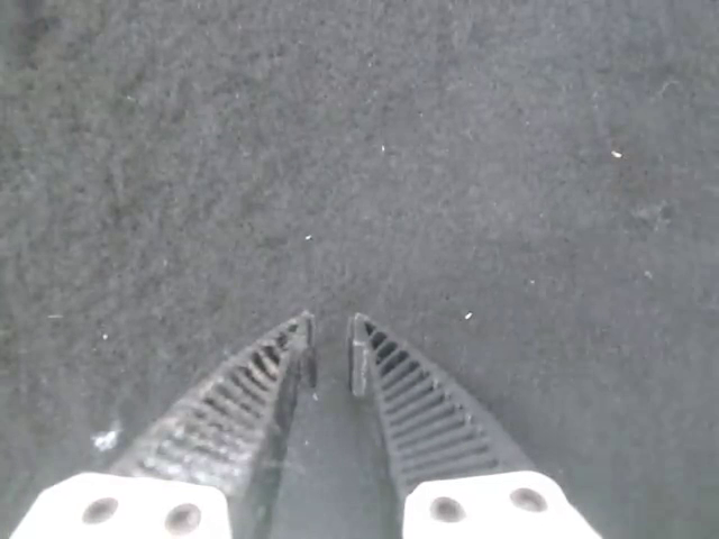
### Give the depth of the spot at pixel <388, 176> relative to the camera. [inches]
5.9 inches.

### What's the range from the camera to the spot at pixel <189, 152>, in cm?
15.4 centimetres.

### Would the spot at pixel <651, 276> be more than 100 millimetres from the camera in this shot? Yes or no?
Yes.

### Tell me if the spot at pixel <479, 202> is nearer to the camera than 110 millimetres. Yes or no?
No.

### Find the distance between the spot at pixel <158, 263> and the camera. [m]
0.153 metres.

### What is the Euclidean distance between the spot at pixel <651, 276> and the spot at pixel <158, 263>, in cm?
14.2 centimetres.

